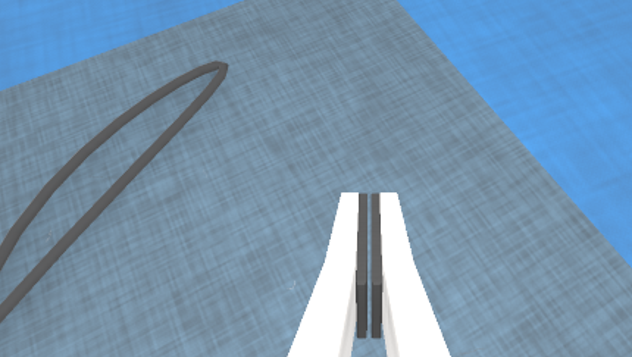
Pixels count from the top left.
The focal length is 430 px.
Q1. Let me know how far beyond the surface at (453, 140) the surface at (88, 2) sits along the viewing direction. Reply in plain English.
A1. Roughly 7.8 cm.

Q2. please estimate depth for the surface at (460, 306)
Reply in plain English.
A2. The surface at (460, 306) sits about 18.7 cm away.

Q3. Tell me the distance from the camera to the surface at (53, 306). Reply in plain English.
A3. It's 20.7 cm away.

Q4. Okay, the surface at (0, 30) versus the surface at (219, 177): which one's closer to the camera? Reply in plain English.
A4. Should be the surface at (219, 177).

Q5. Looking at this photo, what's the depth of the surface at (34, 125)? Reply in plain English.
A5. The depth is 25.8 cm.

